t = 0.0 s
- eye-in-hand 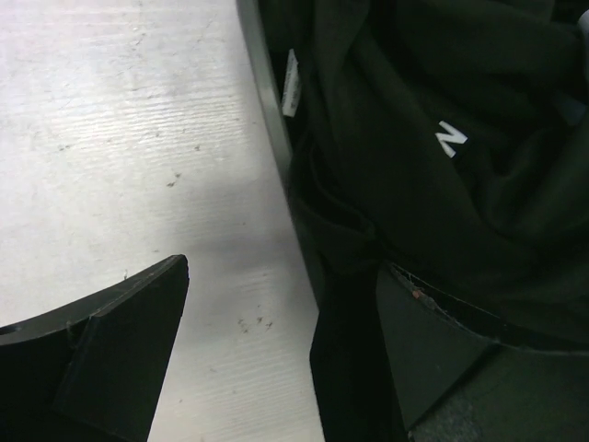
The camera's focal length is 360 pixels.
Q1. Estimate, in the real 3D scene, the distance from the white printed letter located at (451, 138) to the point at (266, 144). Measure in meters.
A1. ~0.114 meters.

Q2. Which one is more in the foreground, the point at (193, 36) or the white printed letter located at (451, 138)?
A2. The white printed letter located at (451, 138).

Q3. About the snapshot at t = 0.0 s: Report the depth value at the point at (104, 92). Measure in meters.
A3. ~0.196 meters.

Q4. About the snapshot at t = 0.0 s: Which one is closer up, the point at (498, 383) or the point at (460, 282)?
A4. The point at (498, 383).

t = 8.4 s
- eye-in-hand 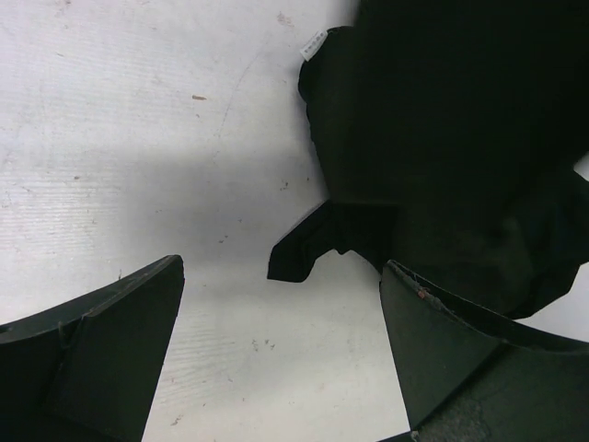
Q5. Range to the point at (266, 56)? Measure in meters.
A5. ~0.357 meters.

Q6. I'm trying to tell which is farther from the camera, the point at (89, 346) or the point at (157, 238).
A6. The point at (157, 238).

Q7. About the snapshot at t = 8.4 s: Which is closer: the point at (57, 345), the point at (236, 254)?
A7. The point at (57, 345).

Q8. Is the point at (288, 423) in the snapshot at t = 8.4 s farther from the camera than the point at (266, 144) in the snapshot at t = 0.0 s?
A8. Yes.

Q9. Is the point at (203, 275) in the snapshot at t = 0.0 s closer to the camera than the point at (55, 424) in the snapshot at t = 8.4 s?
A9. No.

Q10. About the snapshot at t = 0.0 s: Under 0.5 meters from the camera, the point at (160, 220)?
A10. Yes.

